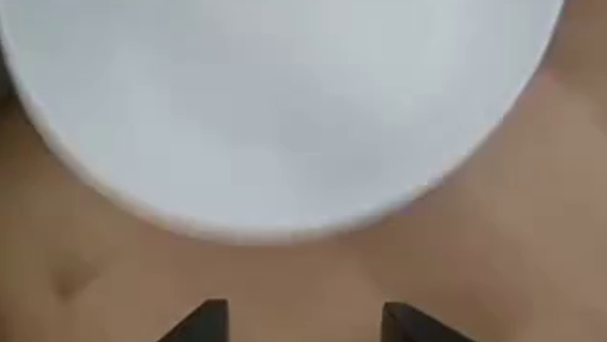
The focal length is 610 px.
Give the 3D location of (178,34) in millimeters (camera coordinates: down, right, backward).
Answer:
(-48, -45, -222)

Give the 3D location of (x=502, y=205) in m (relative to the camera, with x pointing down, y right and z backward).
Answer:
(0.012, 0.068, -0.216)

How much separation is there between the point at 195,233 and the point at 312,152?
2.26 inches

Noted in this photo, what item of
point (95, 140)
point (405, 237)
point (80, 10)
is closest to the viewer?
point (95, 140)

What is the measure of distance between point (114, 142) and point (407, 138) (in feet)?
0.292

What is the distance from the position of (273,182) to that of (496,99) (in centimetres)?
6.6

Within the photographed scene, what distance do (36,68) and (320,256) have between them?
113 mm

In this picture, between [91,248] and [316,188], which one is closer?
[316,188]

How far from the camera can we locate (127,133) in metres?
0.182

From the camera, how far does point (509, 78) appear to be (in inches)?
6.45

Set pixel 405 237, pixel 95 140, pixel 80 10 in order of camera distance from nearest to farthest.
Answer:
pixel 95 140
pixel 80 10
pixel 405 237

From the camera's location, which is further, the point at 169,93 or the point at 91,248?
the point at 91,248

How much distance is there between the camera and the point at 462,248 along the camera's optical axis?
21.6 centimetres

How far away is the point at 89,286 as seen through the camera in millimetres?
229

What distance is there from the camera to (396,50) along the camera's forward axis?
8.65 inches

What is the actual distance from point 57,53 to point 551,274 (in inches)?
6.92

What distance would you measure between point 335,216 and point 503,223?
0.261 feet

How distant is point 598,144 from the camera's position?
0.214 m

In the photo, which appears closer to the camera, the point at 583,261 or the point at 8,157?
the point at 583,261

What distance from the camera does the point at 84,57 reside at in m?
0.190

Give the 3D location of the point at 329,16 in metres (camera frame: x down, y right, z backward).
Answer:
(-0.055, 0.009, -0.225)

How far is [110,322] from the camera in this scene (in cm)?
22.7

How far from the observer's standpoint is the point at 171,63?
0.707 feet
